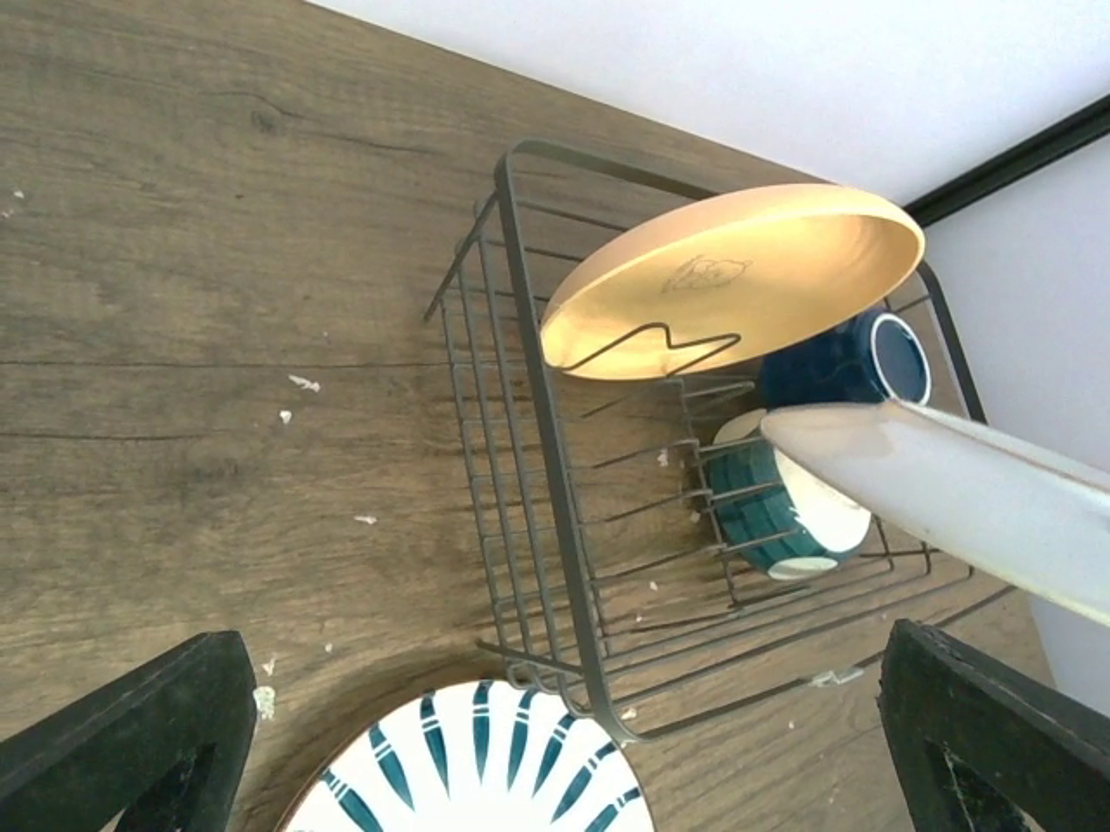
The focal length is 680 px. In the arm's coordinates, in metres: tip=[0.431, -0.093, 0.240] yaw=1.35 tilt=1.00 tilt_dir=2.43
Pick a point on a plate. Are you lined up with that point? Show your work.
Plate: pixel (772, 264)
Going straight down, the gripper lands at: (230, 698)
Gap right in the image ≈ 0.214 m
Gap up in the image ≈ 0.218 m
Image right, in the arm's axes = (cos(yaw), sin(yaw)) = (cos(1.35), sin(1.35)) = (0.219, 0.976)
Image up, in the arm's axes = (-sin(yaw), cos(yaw)) = (-0.976, 0.219)
Move = gap right · image right + gap up · image up = 0.214 · (0.219, 0.976) + 0.218 · (-0.976, 0.219) = (-0.166, 0.257) m
Goal = tip + move = (0.431, -0.093) + (-0.166, 0.257) = (0.265, 0.164) m
Distance to move = √((-0.166)² + 0.257²) = 0.306 m
Lined up (within 0.02 m)? 0.306 ≥ 0.02, so no
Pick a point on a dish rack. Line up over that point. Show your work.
Dish rack: pixel (626, 605)
Going straight down, the gripper lands at: (230, 698)
Gap right in the image ≈ 0.208 m
Gap up in the image ≈ 0.052 m
Image right, in the arm's axes = (cos(yaw), sin(yaw)) = (cos(1.35), sin(1.35)) = (0.219, 0.976)
Image up, in the arm's axes = (-sin(yaw), cos(yaw)) = (-0.976, 0.219)
Move = gap right · image right + gap up · image up = 0.208 · (0.219, 0.976) + 0.052 · (-0.976, 0.219) = (-0.005, 0.214) m
Goal = tip + move = (0.431, -0.093) + (-0.005, 0.214) = (0.426, 0.121) m
Distance to move = √((-0.005)² + 0.214²) = 0.214 m
Already lined up (within 0.02 m)? 0.214 ≥ 0.02, so no
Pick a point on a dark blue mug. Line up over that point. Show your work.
Dark blue mug: pixel (869, 359)
Going straight down, the gripper lands at: (230, 698)
Gap right in the image ≈ 0.331 m
Gap up in the image ≈ 0.204 m
Image right, in the arm's axes = (cos(yaw), sin(yaw)) = (cos(1.35), sin(1.35)) = (0.219, 0.976)
Image up, in the arm's axes = (-sin(yaw), cos(yaw)) = (-0.976, 0.219)
Move = gap right · image right + gap up · image up = 0.331 · (0.219, 0.976) + 0.204 · (-0.976, 0.219) = (-0.127, 0.368) m
Goal = tip + move = (0.431, -0.093) + (-0.127, 0.368) = (0.304, 0.275) m
Distance to move = √((-0.127)² + 0.368²) = 0.389 m
Already lined up (within 0.02 m)? 0.389 ≥ 0.02, so no
